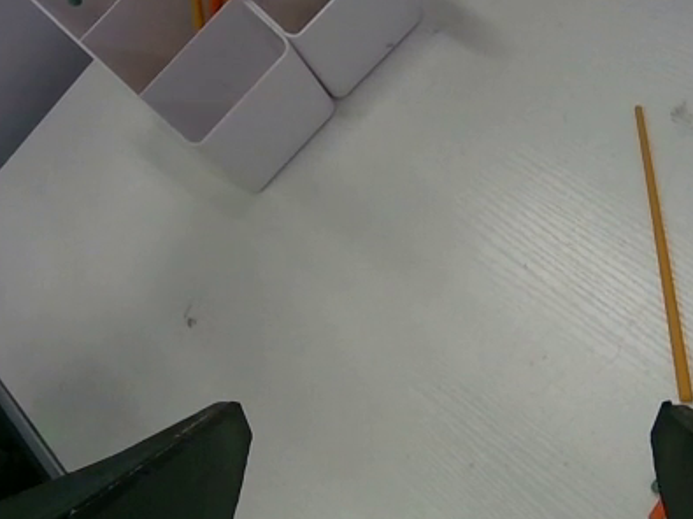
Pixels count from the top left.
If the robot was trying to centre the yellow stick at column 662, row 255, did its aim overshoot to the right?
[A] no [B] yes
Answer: [A] no
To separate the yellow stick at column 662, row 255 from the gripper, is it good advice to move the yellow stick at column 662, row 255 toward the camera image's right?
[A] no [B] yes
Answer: [B] yes
